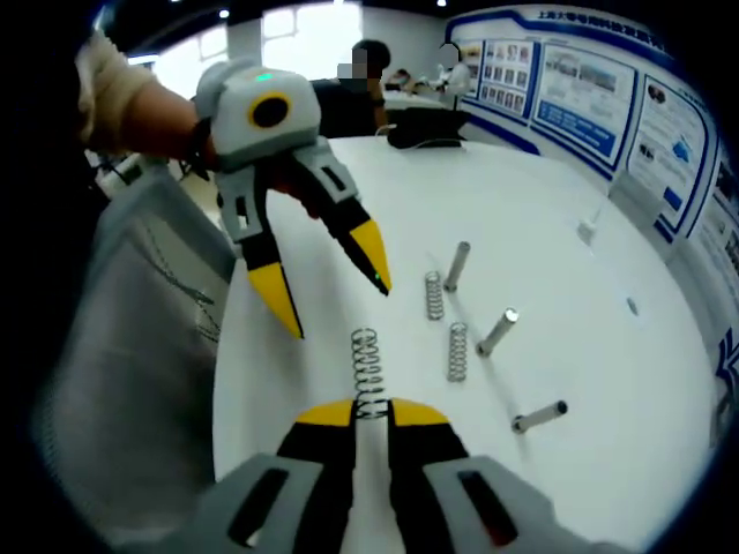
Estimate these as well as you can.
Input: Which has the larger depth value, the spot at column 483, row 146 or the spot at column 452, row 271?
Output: the spot at column 483, row 146
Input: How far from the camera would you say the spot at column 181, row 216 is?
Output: 203mm
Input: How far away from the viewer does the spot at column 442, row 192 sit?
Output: 393mm
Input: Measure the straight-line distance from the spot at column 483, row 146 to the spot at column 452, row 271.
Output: 692mm
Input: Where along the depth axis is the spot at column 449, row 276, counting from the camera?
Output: 235mm
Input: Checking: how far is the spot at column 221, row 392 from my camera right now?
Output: 164mm
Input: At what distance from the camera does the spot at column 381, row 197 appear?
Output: 368mm
